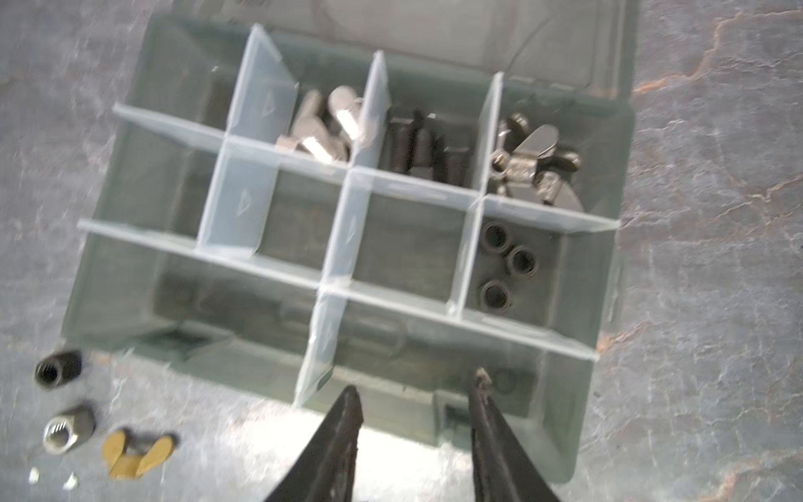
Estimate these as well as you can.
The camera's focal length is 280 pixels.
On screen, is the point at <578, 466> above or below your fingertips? In the image, the point at <578, 466> is below the fingertips.
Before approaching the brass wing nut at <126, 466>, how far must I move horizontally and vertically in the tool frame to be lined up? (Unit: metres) The sideways and vertical offset from the gripper's axis to the brass wing nut at <126, 466> is 0.193 metres left and 0.128 metres down.
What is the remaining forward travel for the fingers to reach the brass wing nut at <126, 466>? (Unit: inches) Still 1.9 inches.
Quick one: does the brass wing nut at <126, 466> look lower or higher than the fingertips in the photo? The brass wing nut at <126, 466> is lower in the photo.
